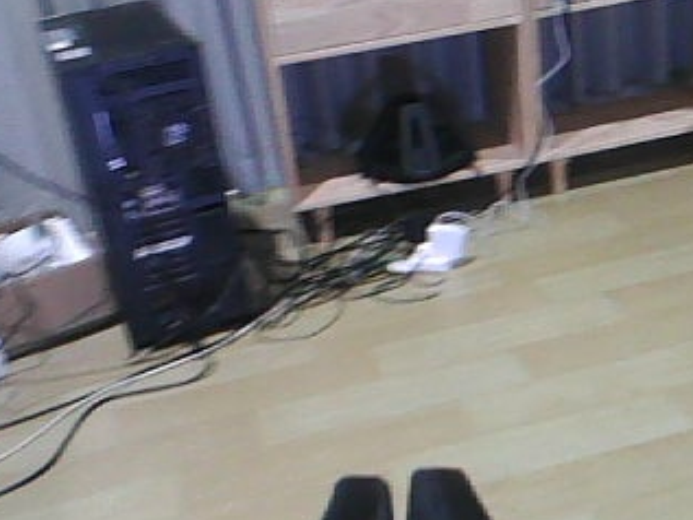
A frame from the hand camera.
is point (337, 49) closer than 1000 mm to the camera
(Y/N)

N

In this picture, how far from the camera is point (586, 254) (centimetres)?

I'd estimate 230.1 cm.

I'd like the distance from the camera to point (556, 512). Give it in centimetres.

The camera is 154.2 cm from point (556, 512).

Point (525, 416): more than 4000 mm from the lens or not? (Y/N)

N

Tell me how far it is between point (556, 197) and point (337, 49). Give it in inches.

That's roughly 26.3 in.

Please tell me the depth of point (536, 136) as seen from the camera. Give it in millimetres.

The camera is 2551 mm from point (536, 136).

